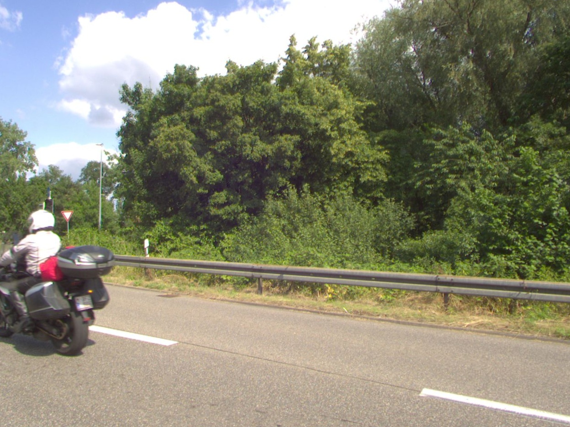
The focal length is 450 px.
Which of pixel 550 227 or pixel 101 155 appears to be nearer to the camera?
pixel 550 227

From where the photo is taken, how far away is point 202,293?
10563 mm

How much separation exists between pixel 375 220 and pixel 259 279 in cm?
1458

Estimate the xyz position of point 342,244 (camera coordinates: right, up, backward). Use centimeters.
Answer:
(211, -113, -1728)

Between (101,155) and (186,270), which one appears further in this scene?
(101,155)

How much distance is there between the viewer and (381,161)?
82.5ft

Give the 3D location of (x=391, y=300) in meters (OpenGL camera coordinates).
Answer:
(2.10, -1.67, -9.24)

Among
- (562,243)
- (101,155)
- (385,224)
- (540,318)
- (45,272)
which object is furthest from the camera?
(101,155)

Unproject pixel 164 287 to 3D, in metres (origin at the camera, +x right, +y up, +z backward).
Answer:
(-3.12, -1.85, -11.32)

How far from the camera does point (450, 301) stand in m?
8.39

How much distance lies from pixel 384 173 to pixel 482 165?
21.1ft

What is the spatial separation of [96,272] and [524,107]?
2048cm

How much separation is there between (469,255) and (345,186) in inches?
523

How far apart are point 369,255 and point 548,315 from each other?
9551 millimetres

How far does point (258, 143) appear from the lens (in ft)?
68.4

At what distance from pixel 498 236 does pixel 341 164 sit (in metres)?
13.4

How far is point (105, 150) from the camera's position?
4325 centimetres

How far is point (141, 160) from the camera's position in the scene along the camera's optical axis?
26.7 m

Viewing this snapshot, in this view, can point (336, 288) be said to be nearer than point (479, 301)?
No

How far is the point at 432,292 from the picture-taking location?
8.43m

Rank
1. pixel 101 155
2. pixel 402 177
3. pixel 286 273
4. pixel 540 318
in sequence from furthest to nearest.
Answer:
pixel 101 155
pixel 402 177
pixel 286 273
pixel 540 318

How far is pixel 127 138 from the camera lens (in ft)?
97.8

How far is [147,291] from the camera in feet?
36.7
